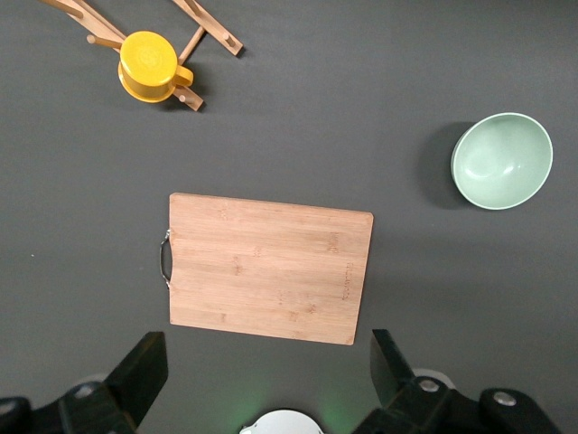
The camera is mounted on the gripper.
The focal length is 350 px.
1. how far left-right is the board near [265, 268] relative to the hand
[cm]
left: 3.4
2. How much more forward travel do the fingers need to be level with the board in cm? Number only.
41.9
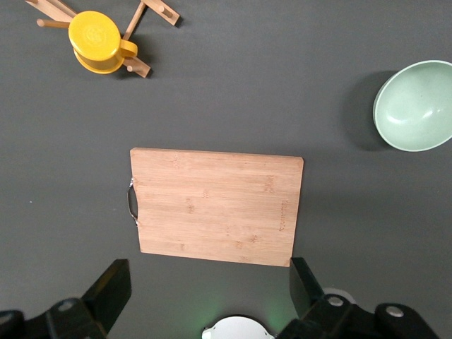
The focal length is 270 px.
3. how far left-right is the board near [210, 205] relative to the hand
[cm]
left: 2.5
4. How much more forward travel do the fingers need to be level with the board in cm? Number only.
38.1
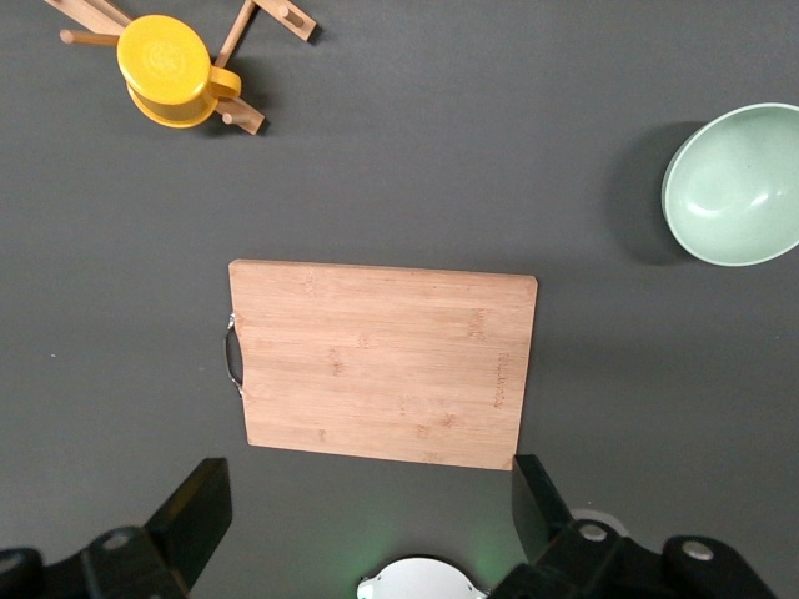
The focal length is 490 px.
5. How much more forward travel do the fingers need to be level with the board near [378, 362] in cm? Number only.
37.8
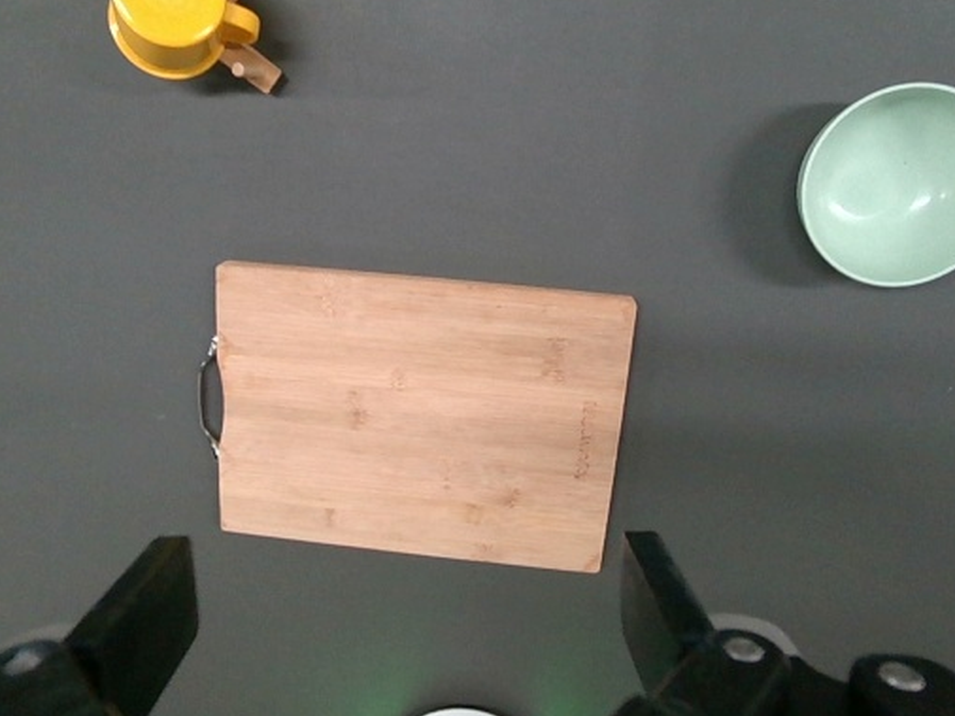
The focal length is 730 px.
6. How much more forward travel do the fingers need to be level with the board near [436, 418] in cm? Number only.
42.2
